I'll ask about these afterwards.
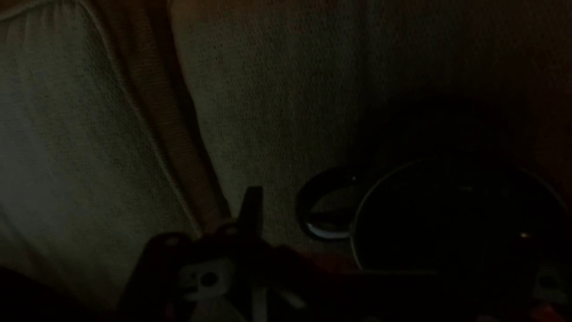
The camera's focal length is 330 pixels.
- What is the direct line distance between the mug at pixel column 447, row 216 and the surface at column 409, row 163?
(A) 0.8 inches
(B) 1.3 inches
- B
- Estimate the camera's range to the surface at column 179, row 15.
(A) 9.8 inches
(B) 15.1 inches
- A
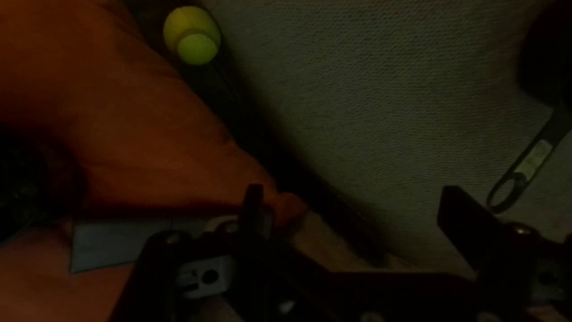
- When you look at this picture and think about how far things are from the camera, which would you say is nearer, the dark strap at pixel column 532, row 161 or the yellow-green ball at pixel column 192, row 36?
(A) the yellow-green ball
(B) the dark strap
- B
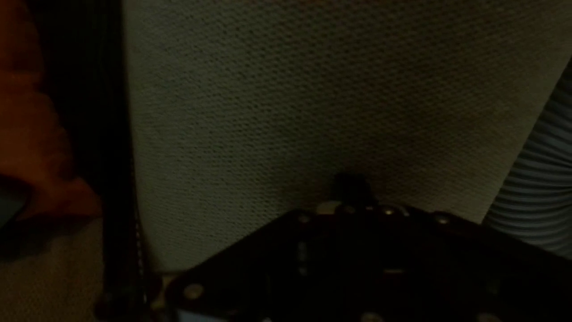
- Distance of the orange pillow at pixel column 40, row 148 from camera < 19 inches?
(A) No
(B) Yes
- B
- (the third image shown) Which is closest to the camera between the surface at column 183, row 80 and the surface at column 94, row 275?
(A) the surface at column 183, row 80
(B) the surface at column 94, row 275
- A
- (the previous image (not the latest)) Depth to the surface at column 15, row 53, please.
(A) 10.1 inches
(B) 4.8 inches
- A
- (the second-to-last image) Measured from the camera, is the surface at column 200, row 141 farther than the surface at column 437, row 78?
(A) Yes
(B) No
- A
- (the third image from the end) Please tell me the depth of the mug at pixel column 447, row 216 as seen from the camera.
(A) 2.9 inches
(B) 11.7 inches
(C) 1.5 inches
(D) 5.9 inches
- D
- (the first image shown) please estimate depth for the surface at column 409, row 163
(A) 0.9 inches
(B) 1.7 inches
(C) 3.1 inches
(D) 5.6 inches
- D
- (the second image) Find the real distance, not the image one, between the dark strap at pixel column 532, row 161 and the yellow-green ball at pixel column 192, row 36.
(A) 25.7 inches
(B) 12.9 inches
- B
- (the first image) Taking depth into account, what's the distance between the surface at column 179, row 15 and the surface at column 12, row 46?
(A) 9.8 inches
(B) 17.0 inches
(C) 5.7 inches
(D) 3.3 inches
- C
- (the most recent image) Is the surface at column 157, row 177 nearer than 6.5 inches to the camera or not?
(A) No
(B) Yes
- A
